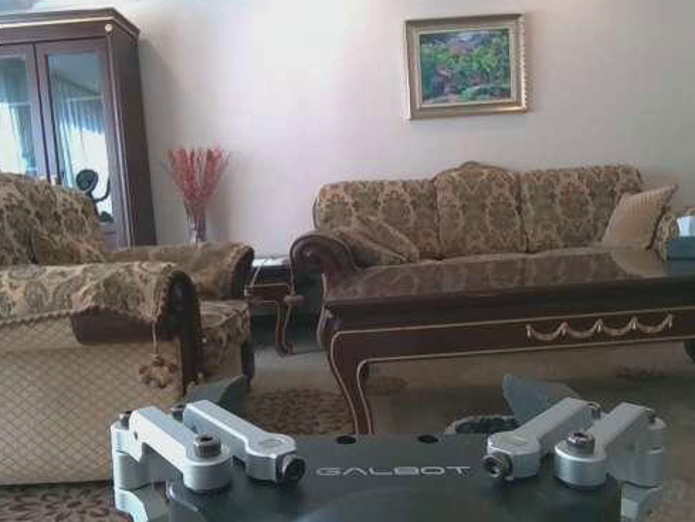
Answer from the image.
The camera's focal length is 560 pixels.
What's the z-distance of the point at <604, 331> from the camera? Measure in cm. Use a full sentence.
In this image, the depth of the point at <604, 331> is roughly 168.3 cm.
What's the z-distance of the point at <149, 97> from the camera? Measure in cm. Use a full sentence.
In this image, the depth of the point at <149, 97> is roughly 366.1 cm.
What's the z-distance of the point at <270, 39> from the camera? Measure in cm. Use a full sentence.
In this image, the depth of the point at <270, 39> is roughly 362.5 cm.
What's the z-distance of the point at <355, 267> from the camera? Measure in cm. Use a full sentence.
In this image, the depth of the point at <355, 267> is roughly 294.4 cm.
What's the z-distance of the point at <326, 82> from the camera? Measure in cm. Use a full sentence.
In this image, the depth of the point at <326, 82> is roughly 364.9 cm.
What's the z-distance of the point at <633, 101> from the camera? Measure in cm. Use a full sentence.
In this image, the depth of the point at <633, 101> is roughly 364.3 cm.
